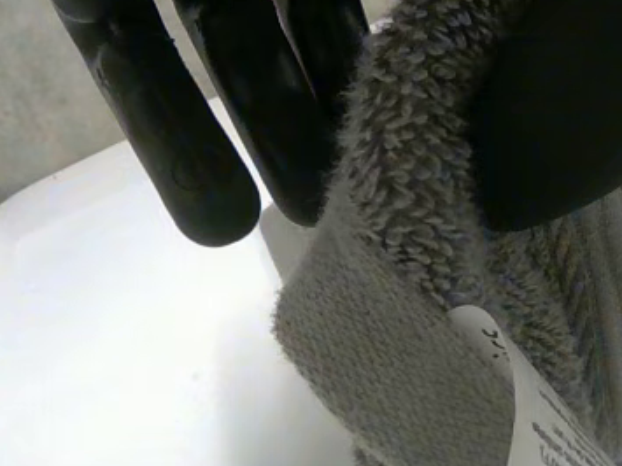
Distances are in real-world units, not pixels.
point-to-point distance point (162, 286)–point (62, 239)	178 millimeters
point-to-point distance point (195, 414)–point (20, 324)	198 millimeters
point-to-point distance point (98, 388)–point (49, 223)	284 millimeters
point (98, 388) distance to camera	320 millimeters
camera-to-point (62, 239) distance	524 millimeters
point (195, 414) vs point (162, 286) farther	Point (162, 286)
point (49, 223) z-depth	571 millimeters
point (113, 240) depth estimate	472 millimeters
